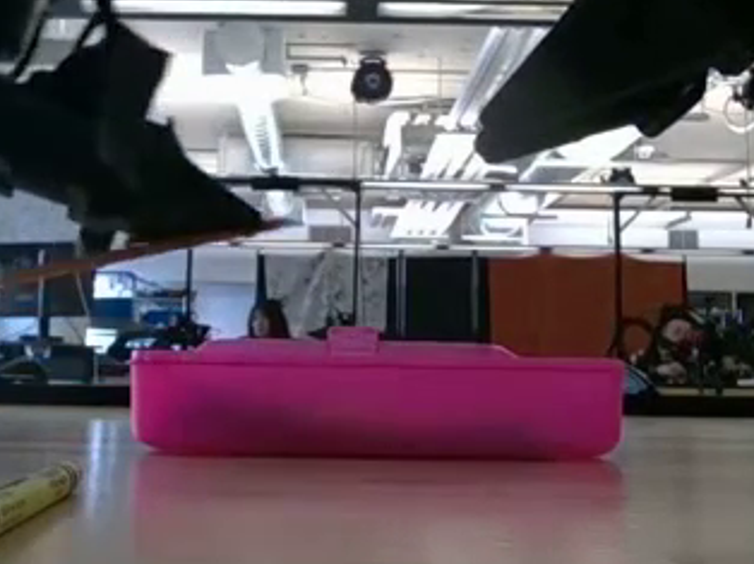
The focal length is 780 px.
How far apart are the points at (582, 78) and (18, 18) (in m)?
0.316
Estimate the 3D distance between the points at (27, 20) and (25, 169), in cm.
8.8
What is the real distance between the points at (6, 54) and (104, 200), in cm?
10.4
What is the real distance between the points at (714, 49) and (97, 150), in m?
0.259
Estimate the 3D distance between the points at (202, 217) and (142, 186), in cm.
4.3
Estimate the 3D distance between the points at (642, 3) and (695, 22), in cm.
1.9
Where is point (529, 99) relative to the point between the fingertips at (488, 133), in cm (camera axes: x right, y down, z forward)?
0.9, -0.7, -2.0
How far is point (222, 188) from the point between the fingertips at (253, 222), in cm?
2.9
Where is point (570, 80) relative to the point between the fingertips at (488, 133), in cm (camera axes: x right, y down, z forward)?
2.1, -1.2, -2.5
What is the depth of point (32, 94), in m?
0.420
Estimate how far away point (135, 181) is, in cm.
42.2
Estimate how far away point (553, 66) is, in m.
0.255
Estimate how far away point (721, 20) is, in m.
0.228
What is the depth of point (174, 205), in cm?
43.1
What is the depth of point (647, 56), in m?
0.244
